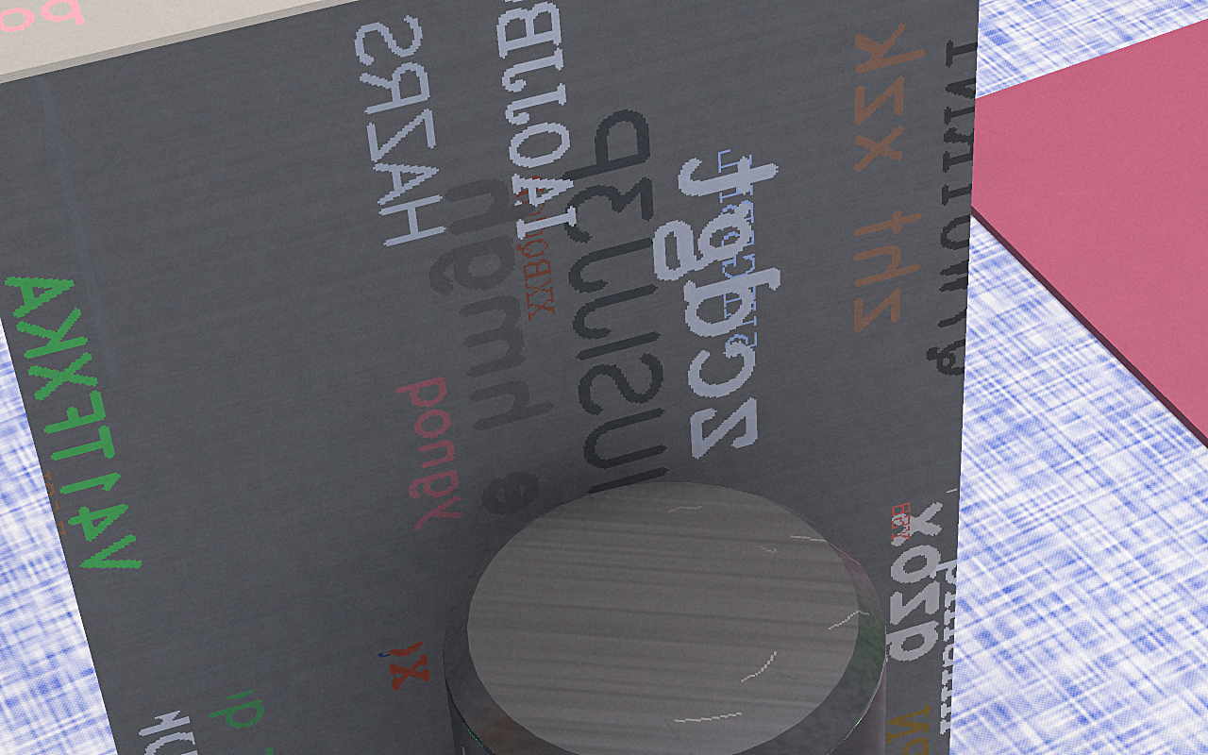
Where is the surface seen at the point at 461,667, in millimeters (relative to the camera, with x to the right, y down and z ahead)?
(-21, 43, 391)

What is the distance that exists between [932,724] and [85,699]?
7.00 inches

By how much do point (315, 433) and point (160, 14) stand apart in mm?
76

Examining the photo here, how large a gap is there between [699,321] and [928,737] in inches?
4.85

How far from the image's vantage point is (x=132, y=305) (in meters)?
0.38

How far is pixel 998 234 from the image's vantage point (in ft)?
2.14

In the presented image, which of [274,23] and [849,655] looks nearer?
[274,23]

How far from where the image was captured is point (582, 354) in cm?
41.5

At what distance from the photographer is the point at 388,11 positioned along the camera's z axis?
1.198 ft

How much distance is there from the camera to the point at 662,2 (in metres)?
0.38

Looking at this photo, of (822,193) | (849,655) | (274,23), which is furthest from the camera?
(822,193)

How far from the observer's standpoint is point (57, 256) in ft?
1.22

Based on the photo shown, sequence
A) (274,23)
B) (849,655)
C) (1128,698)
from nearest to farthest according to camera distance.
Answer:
(274,23) < (849,655) < (1128,698)

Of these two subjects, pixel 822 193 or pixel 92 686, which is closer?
pixel 822 193

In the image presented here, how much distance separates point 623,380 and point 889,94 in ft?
0.20

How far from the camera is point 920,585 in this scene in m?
0.48

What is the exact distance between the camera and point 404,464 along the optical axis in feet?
1.37

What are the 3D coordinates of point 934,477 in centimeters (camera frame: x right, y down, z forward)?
(5.7, 1.7, 46.0)

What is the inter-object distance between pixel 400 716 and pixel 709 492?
0.247ft

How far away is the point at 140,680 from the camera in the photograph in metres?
0.43

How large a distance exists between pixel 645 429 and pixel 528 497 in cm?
2.2

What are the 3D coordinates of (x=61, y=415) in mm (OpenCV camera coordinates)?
(-79, 6, 390)

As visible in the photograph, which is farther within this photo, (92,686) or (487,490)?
(92,686)
